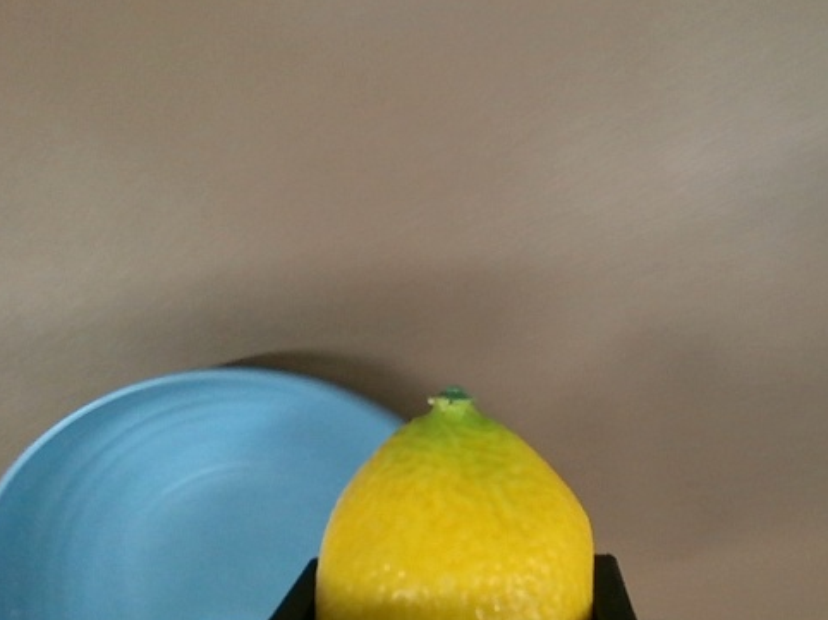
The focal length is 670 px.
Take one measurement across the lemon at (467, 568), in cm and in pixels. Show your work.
Real span ≈ 5.4 cm
Edge pixels: (318, 568), (591, 568)
Span in pixels = 591 - 318 = 273 px
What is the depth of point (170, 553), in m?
0.254
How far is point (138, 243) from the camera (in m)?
0.247
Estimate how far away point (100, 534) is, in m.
0.251
